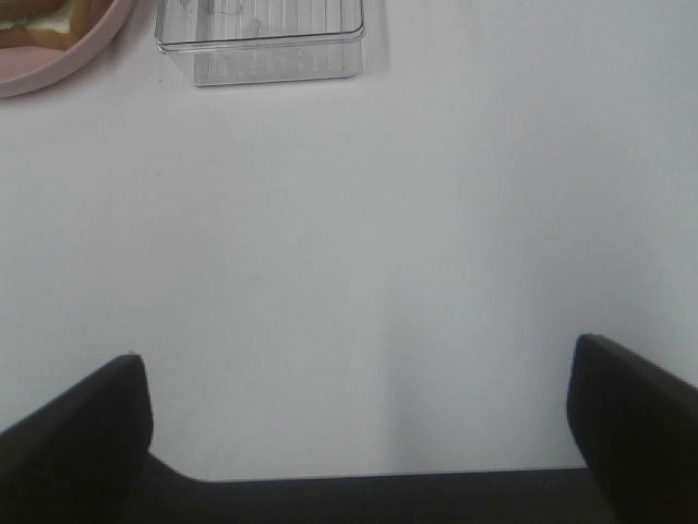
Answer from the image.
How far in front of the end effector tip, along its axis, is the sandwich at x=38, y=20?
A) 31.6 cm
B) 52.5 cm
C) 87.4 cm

A

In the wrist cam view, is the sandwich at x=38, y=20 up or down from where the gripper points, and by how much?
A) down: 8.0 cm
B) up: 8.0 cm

B

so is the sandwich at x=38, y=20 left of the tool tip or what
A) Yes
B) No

A

